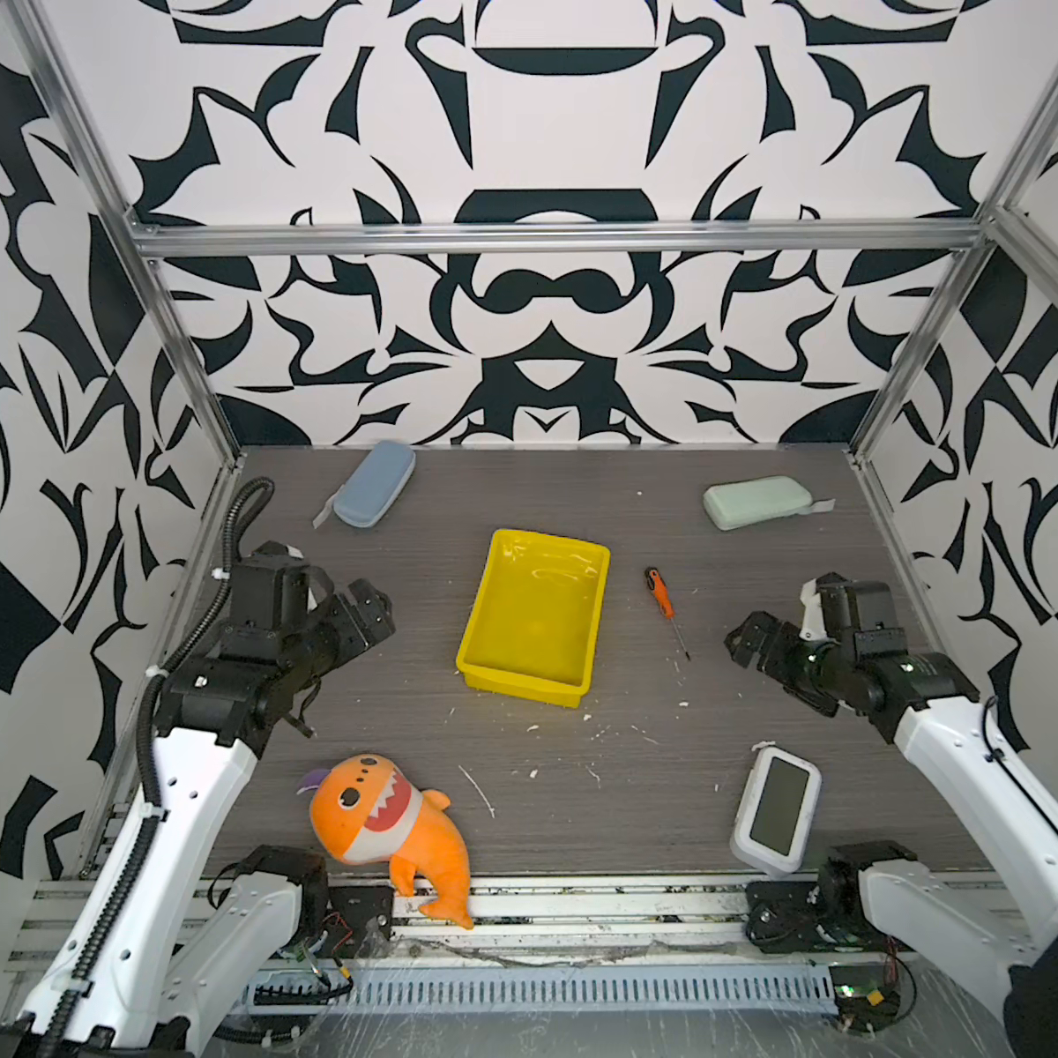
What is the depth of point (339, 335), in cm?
110.4
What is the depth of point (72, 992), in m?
0.379
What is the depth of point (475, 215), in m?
0.943
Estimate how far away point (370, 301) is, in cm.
105.5
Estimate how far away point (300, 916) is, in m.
0.642
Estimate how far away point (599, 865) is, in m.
0.793
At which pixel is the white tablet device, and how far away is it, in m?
(779, 794), 0.803 m
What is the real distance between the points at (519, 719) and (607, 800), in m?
0.153
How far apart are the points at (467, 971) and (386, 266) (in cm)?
92.3
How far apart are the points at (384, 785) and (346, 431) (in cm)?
69.5
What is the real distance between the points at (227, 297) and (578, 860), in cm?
95.0
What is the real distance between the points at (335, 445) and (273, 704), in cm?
81.8
